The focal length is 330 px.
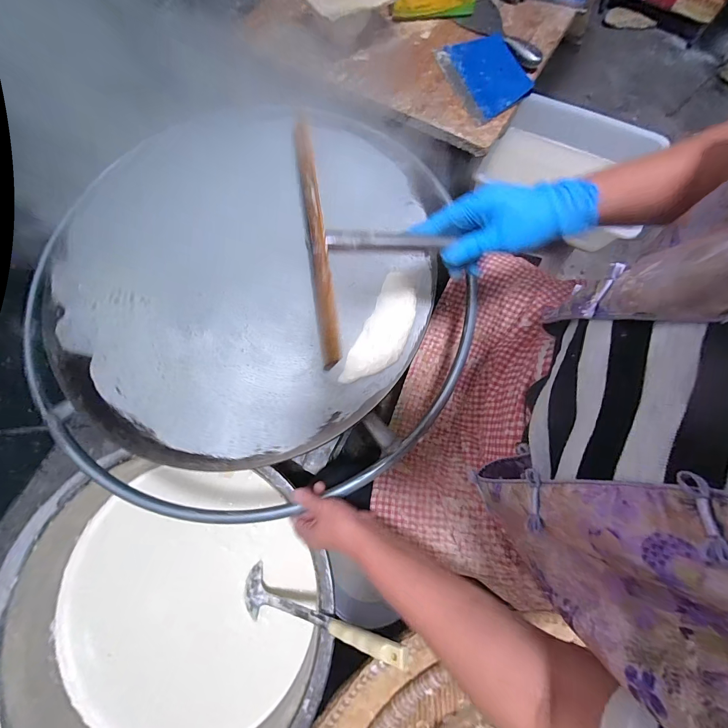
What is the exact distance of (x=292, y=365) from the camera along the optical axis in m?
0.45

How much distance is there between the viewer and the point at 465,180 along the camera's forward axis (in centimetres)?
71.1

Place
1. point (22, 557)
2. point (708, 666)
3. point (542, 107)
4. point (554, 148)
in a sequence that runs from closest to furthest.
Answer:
point (708, 666) < point (22, 557) < point (542, 107) < point (554, 148)

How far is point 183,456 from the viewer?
16.68 inches

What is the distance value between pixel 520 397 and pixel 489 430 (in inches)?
3.59

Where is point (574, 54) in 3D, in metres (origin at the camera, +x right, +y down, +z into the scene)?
(0.907, -1.331, 1.424)

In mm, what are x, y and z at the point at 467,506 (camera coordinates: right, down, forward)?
(139, 192, 445)

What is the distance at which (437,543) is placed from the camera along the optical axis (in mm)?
449

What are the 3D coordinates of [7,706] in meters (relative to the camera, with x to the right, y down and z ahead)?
(-0.535, 0.514, 0.497)

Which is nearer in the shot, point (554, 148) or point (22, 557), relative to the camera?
point (22, 557)

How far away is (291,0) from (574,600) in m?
1.04

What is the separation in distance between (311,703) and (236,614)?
0.637 feet

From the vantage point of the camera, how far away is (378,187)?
599mm

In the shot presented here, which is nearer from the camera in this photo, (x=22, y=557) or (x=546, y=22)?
(x=22, y=557)

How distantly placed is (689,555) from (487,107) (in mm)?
688

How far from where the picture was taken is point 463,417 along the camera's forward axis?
53.6 cm

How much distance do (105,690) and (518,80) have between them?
4.128 ft

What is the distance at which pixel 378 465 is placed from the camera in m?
0.46

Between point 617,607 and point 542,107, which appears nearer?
point 617,607

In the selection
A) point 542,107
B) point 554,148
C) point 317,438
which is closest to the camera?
point 317,438

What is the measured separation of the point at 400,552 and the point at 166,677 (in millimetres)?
536

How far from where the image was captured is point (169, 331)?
47.6 cm

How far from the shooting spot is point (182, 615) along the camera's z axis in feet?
1.93
